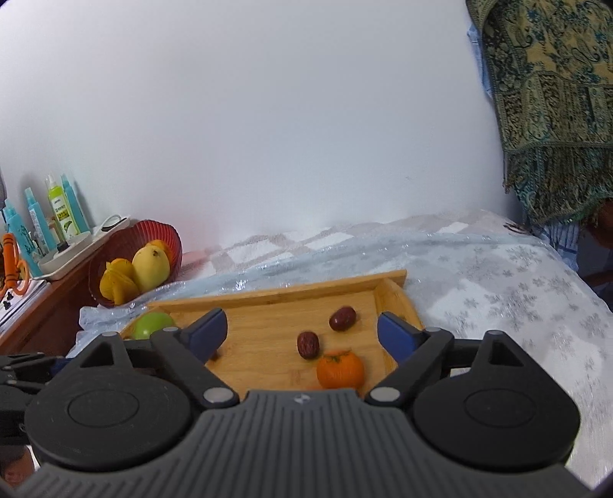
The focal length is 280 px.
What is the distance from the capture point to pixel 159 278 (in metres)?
0.452

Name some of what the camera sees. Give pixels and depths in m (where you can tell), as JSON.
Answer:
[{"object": "tangerine", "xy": [340, 369], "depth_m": 0.216}, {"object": "green apple", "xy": [153, 323]}, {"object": "wooden tray", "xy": [290, 292], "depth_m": 0.355}, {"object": "red bowl", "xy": [130, 240], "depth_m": 0.558}]

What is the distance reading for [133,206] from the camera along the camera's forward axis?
684 mm

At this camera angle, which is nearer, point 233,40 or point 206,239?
point 233,40

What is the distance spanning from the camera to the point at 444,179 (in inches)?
22.03

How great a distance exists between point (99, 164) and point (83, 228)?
189 mm

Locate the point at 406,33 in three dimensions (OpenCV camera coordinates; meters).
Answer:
(0.207, -0.423, 0.431)

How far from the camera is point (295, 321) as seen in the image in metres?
0.322

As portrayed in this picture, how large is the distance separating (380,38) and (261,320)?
55.2 cm

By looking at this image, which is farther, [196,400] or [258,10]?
[258,10]

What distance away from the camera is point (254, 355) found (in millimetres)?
288

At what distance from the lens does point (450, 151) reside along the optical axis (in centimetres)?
53.1

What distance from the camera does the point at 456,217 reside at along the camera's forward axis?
0.525 m

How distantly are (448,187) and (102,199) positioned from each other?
0.923m

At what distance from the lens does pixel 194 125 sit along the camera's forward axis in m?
0.571

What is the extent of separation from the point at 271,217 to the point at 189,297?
11.31 inches

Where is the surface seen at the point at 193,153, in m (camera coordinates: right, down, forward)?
(-0.253, -0.209, 0.602)
